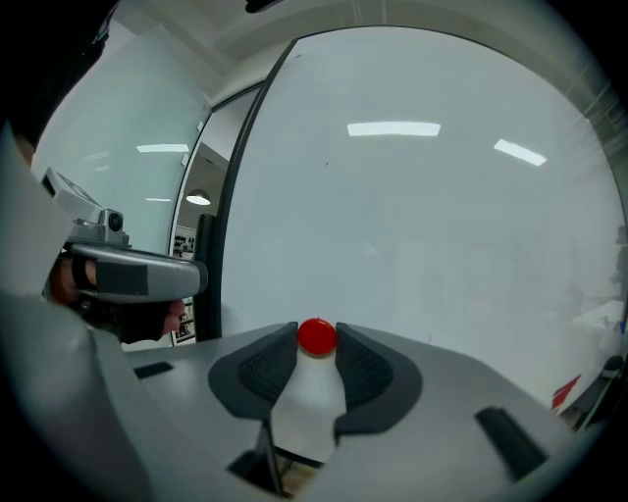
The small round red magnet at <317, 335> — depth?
That's 4.1 in.
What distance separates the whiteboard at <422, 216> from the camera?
I'd say 3.7 in.
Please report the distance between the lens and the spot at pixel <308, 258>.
4.6 in.
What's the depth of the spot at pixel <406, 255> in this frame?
Around 3.7 in.
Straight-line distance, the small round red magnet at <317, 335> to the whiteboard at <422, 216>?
4.7 in or so.
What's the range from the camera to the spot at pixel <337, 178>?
Looks like 4.6 in.
